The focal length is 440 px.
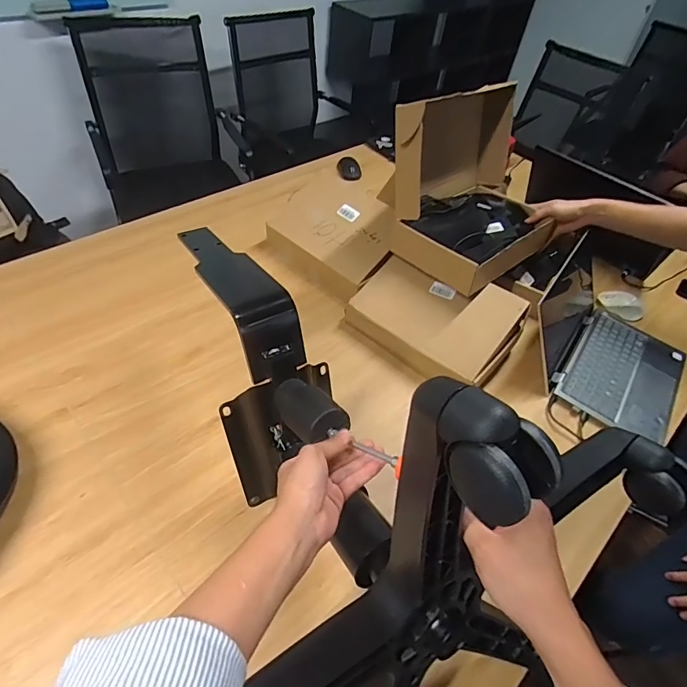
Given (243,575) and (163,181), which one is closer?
(243,575)

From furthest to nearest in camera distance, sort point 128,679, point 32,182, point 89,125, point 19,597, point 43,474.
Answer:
1. point 32,182
2. point 89,125
3. point 43,474
4. point 19,597
5. point 128,679

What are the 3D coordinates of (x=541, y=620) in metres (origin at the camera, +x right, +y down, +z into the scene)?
(0.146, 0.205, 0.326)

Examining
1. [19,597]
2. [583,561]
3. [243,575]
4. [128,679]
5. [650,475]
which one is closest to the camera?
[128,679]

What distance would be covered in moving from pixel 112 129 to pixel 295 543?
222.2 cm

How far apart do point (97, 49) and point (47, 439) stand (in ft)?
5.721

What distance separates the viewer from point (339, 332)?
952 millimetres

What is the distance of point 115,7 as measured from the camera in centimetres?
170.0

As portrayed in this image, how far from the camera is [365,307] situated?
0.916 meters

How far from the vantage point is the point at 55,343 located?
882 millimetres

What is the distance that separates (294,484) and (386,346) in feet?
1.788

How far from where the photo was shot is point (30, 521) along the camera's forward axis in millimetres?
626

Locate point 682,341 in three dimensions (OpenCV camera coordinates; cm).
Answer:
(81.7, -0.5, 106.3)

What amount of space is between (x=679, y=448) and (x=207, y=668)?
1.194 metres

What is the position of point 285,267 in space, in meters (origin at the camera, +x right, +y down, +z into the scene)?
(-0.144, -0.186, 1.085)

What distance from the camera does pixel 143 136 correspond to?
2040 millimetres

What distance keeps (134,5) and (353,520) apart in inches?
83.61

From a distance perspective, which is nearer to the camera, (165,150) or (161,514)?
(161,514)

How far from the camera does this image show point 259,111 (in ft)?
7.792

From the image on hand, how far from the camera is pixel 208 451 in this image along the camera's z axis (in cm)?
73.4

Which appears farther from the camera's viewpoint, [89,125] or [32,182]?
[32,182]

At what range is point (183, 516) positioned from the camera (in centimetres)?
67.0

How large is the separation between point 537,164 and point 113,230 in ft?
3.685
